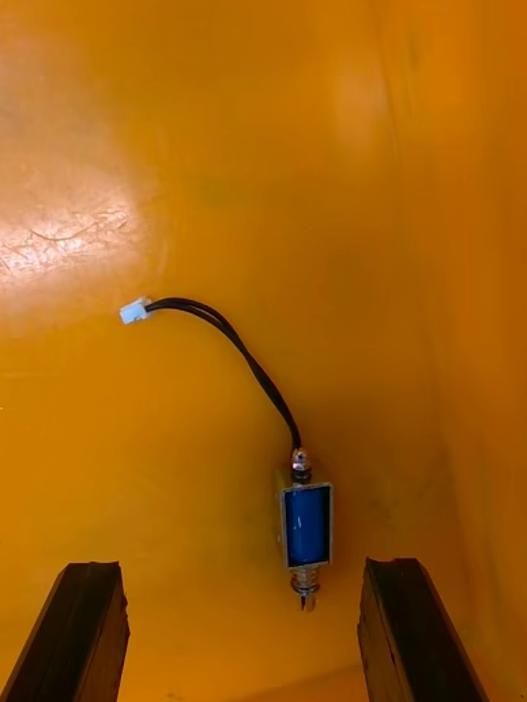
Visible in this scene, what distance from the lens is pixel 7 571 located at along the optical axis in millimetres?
167

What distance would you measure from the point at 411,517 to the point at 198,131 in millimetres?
139

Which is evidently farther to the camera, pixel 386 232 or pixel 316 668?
pixel 316 668

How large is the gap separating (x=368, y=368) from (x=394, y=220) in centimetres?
4.5

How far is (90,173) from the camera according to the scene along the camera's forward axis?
0.143 m

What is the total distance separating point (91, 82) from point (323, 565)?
15.4 centimetres

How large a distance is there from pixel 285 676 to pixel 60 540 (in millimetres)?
92

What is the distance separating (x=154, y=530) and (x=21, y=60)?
14.1cm

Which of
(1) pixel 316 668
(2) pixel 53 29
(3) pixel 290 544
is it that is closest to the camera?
(2) pixel 53 29

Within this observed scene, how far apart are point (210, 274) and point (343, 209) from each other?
4.3 cm

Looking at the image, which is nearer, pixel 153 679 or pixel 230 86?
pixel 230 86

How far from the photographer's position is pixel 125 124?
0.463ft

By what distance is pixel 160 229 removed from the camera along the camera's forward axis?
5.86 inches

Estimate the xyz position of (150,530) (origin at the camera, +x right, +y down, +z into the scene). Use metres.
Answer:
(-0.036, 0.056, 0.170)

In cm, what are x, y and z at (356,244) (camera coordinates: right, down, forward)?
(2.7, -3.1, 15.8)

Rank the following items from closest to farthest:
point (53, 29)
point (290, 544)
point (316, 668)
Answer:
point (53, 29), point (290, 544), point (316, 668)

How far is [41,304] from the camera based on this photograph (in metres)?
0.149

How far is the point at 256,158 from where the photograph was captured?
0.148m

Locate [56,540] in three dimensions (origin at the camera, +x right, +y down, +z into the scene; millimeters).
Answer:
(-64, 59, 167)

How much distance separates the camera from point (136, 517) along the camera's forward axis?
0.168 metres

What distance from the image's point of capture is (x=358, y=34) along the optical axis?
14.3 cm

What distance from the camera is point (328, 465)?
0.173m

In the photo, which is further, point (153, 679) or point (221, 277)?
point (153, 679)
